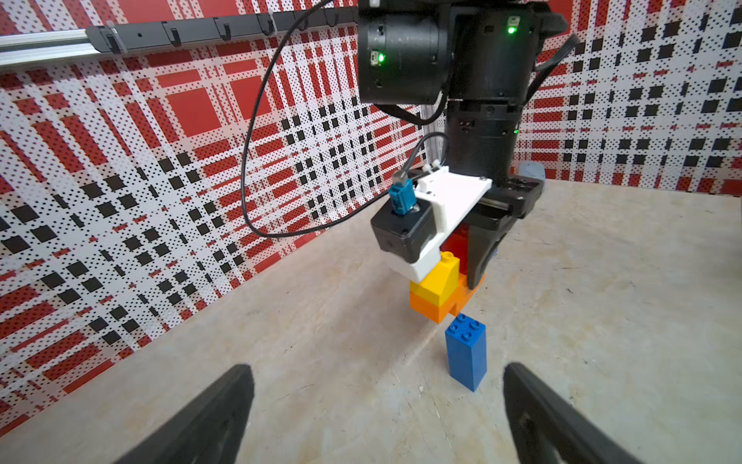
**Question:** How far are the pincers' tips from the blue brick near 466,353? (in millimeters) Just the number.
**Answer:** 215

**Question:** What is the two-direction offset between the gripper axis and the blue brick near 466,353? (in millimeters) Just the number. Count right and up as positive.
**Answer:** (96, -145)

